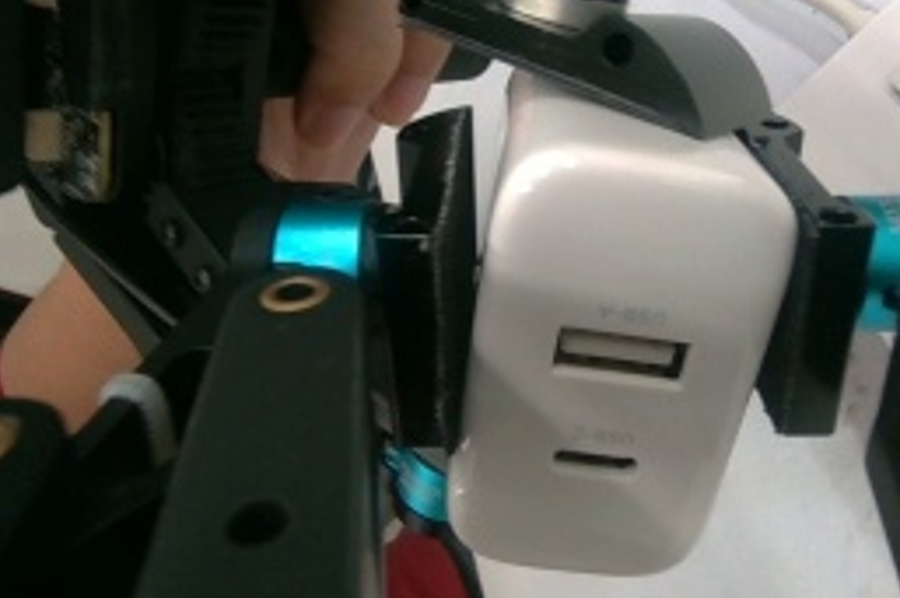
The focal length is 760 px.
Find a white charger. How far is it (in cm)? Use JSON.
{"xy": [639, 257], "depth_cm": 8.0}
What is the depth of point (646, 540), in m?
0.093
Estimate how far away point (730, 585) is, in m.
0.198
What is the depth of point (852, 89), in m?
0.194
